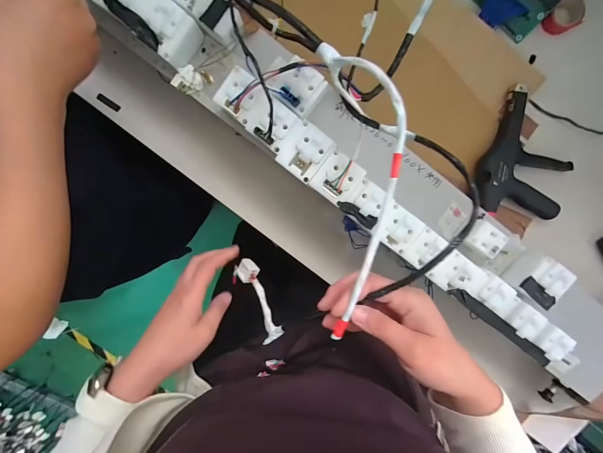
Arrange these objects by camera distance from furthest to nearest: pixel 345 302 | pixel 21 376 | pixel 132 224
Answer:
pixel 21 376 > pixel 132 224 > pixel 345 302

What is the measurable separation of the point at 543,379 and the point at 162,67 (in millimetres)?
691

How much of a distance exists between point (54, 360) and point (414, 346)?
195.2 centimetres

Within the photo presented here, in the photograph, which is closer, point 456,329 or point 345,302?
point 345,302

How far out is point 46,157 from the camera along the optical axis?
0.854ft

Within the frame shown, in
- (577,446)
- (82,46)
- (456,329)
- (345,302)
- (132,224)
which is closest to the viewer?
(345,302)

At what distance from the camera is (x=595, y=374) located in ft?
1.323

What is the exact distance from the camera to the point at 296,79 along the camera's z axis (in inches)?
12.11

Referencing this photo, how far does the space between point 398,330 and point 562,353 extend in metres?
0.243

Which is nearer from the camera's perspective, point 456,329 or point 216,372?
point 216,372

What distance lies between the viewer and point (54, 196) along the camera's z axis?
272mm

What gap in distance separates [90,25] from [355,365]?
0.436 m

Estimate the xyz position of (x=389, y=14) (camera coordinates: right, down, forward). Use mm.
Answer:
(109, -263, 365)

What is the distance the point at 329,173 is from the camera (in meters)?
0.326

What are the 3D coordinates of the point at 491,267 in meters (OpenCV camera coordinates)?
(0.246, 0.053, 0.381)

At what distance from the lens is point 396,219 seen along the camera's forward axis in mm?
333

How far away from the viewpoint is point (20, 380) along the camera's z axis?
1.411m

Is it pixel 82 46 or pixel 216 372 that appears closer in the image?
pixel 82 46

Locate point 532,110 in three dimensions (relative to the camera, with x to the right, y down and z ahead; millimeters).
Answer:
(342, -172, 435)

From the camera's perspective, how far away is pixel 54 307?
0.958 ft

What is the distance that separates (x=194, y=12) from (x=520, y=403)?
0.724 metres

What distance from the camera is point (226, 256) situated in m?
0.347

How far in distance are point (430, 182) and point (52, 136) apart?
39.8cm
